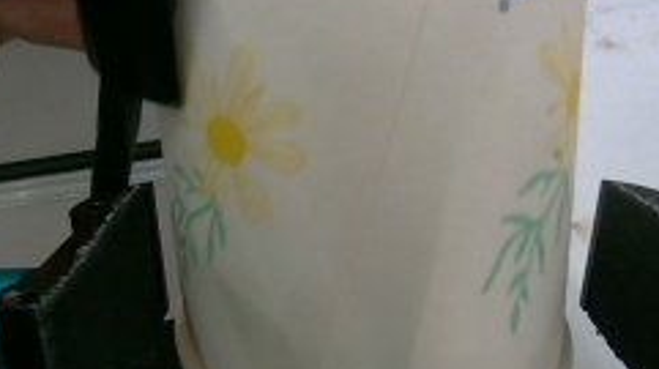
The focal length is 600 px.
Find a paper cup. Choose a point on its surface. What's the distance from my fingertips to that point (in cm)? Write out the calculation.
Where the fingertips would meet: pixel (374, 285), depth ≈ 11.2 cm
Paper cup: pixel (370, 135), depth ≈ 6.8 cm
Forward = object depth - fingertip depth = 6.8 - 11.2 = -4.4 cm
Right of the fingertips ≈ -0.4 cm
Down from the fingertips ≈ -2.0 cm
Straight-line distance = √(forward² + right² + down²) = √((-4.4)² + (-0.4)² + (-2.0)²) = 4.8 cm
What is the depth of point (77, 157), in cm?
141.8
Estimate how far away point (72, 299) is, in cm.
7.7
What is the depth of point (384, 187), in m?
0.070
